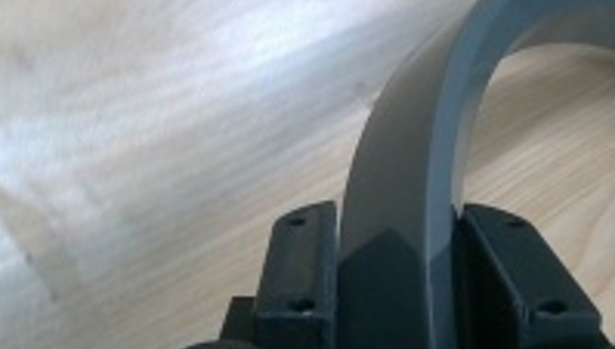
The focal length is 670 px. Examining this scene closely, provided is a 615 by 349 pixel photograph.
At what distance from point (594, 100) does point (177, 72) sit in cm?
13.4

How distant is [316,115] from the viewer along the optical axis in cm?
18.8

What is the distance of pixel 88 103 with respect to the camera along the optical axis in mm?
170

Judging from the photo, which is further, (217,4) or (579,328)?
(217,4)

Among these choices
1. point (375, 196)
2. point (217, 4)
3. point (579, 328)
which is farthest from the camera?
point (217, 4)

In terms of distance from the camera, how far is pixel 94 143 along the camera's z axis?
167 mm

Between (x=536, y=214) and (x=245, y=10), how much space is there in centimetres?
10.3

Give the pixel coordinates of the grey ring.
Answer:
(409, 257)

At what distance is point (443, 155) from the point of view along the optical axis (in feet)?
0.328

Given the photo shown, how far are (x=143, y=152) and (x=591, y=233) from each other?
0.439 feet

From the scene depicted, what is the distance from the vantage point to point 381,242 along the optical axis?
9.7 centimetres

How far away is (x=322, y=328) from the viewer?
3.02 inches

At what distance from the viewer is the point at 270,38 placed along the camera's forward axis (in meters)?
0.192

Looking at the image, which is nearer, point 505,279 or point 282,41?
point 505,279

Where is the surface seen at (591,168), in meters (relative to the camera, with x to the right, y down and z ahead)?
(0.090, -0.002, 0.210)

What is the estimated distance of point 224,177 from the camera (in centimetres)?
17.4

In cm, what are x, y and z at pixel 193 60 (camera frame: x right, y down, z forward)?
(-3.0, -3.0, 18.2)
